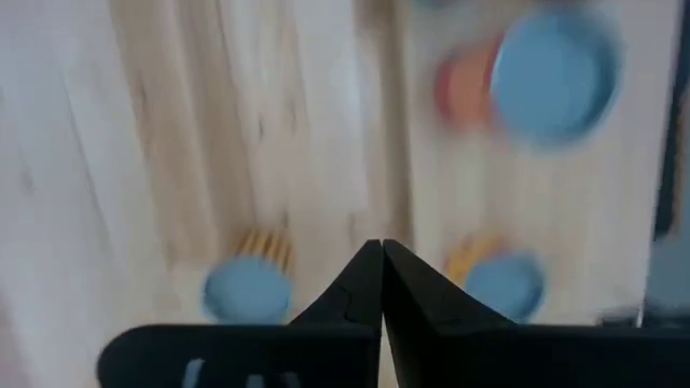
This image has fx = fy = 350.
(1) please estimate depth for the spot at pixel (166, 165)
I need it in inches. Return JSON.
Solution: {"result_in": 10.8}
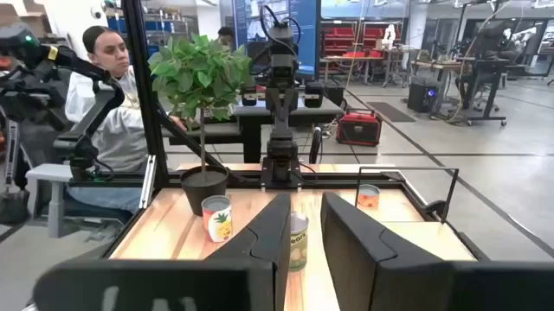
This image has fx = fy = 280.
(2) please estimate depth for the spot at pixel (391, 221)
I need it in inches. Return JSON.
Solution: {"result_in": 27.8}
